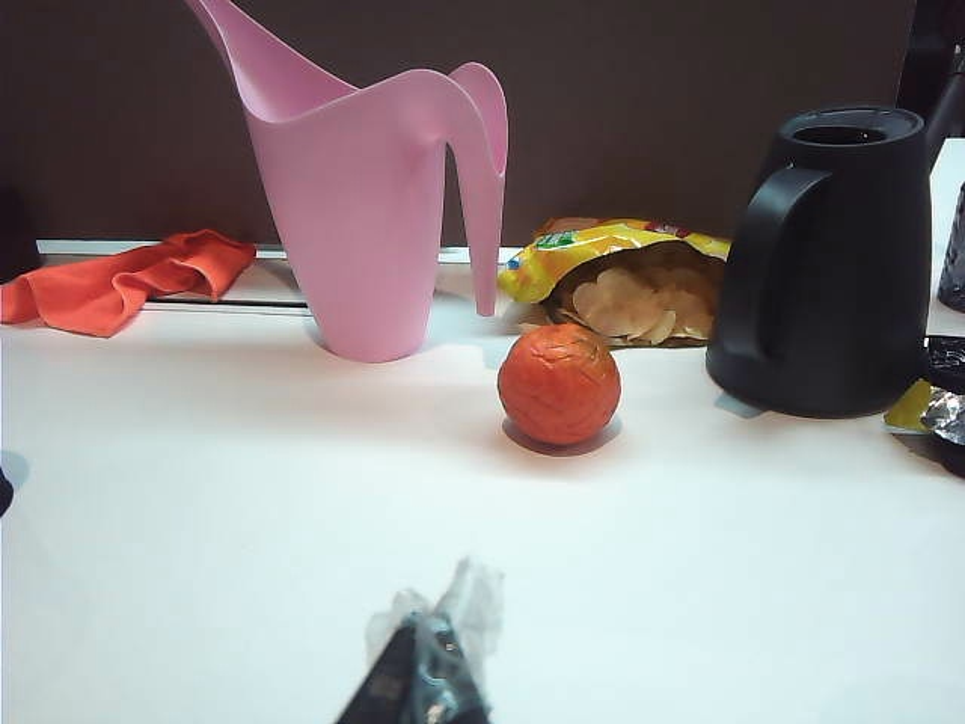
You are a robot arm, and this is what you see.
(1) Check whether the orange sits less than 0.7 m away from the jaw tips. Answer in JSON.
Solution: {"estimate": true}
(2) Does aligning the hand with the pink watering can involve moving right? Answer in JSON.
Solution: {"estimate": false}
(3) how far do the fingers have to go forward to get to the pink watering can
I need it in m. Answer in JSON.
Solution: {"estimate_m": 0.377}
